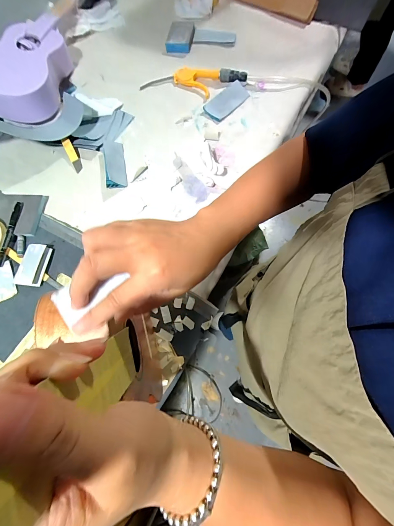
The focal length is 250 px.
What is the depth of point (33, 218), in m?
0.533
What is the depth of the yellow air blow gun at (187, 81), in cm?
66.3
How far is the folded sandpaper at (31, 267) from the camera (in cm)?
49.9
